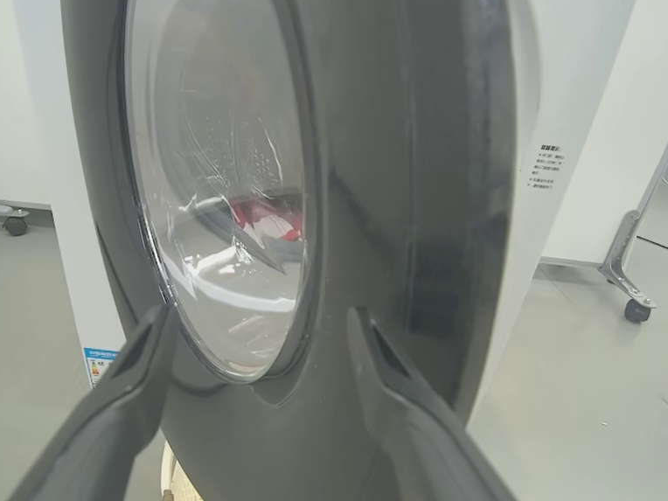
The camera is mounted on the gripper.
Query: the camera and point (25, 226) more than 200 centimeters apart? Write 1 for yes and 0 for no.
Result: 0
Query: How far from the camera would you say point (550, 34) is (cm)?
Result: About 42.4 centimeters.
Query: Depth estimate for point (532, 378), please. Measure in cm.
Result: Its depth is about 87.5 centimeters.
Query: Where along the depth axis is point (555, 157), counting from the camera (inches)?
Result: Around 18.6 inches.
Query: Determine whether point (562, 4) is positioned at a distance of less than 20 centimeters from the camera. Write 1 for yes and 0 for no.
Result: 0
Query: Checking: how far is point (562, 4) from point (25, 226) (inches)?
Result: Somewhere around 51.0 inches.
